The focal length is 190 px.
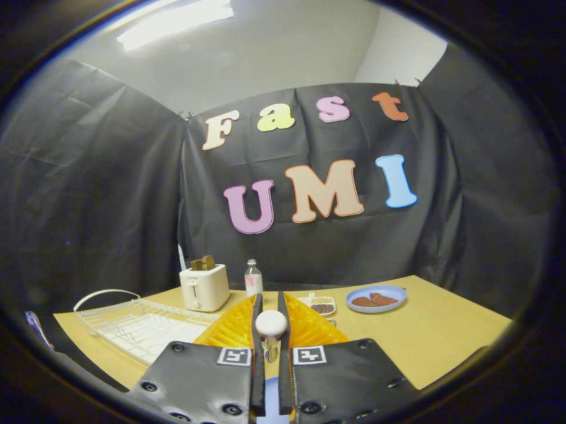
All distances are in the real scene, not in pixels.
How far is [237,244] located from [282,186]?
44.0 centimetres

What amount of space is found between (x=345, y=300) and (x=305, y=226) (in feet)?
1.58

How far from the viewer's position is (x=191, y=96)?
1.32 meters

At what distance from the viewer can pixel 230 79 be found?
4.300ft

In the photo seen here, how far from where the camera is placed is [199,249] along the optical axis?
3.418ft

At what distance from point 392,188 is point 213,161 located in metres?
1.07

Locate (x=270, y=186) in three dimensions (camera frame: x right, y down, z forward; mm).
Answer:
(-68, -157, 1041)

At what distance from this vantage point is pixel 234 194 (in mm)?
1090

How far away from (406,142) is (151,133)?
1462 millimetres

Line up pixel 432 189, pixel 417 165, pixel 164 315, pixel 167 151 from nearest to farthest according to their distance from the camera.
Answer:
1. pixel 164 315
2. pixel 432 189
3. pixel 417 165
4. pixel 167 151

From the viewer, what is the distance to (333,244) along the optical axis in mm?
907

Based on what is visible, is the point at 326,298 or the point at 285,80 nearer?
the point at 326,298

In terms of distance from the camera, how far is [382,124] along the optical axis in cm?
90.7

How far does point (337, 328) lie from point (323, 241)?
56.0cm

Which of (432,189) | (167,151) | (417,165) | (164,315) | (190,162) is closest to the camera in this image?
(164,315)

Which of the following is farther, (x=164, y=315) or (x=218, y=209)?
(x=218, y=209)

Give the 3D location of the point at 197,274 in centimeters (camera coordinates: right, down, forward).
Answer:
(-27.0, 22.8, 54.2)

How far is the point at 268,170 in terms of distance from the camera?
106.0 cm

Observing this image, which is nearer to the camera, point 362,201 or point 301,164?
point 362,201

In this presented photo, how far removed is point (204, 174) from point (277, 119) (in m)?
0.62

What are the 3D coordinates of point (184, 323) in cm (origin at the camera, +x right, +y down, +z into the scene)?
(-28.4, 36.9, 41.7)

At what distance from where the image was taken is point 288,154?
104.4 cm

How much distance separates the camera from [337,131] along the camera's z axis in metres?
0.99
